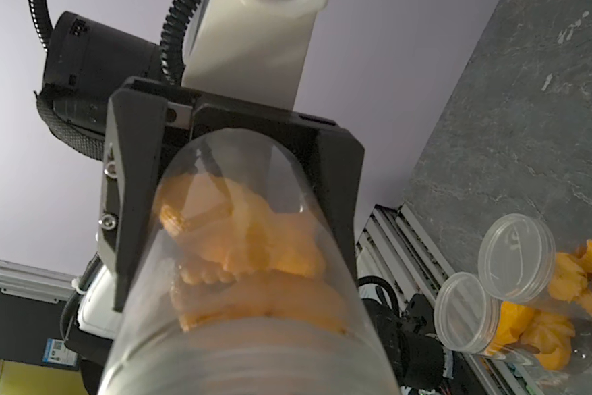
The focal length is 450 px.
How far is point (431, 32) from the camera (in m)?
0.639
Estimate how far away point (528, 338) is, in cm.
39.7
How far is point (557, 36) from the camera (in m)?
0.504
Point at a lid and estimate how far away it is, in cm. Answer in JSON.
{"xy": [518, 247], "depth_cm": 34.6}
